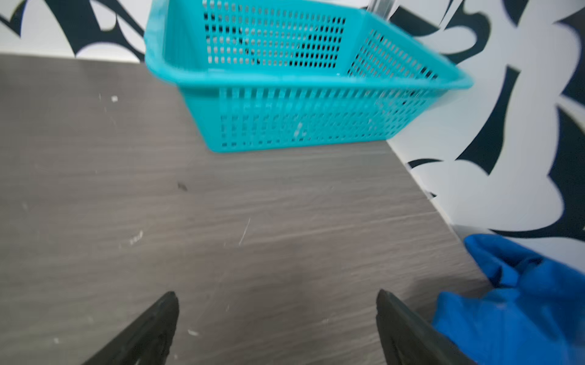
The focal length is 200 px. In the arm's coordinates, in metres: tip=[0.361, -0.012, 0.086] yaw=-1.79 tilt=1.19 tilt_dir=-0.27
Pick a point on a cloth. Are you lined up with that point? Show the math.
Cloth: pixel (522, 325)
Where the gripper would land if lowered vertically: (271, 329)
Error right in the picture ≈ 0.182 m
Error up in the picture ≈ 0.004 m
Picture right, in the arm's axes = (cos(yaw), sin(yaw)) = (cos(-1.79), sin(-1.79)) = (-0.217, -0.976)
Picture up, in the arm's axes = (-sin(yaw), cos(yaw)) = (0.976, -0.217)
Move = error right × picture right + error up × picture up = 0.182 × (-0.217, -0.976) + 0.004 × (0.976, -0.217) = (-0.036, -0.178) m
New position = tip + move = (0.361, -0.012) + (-0.036, -0.178) = (0.325, -0.190) m
Distance to move = √((-0.036)² + (-0.178)²) = 0.182 m
Lined up (within 0.02 m)? 0.182 ≥ 0.02, so no
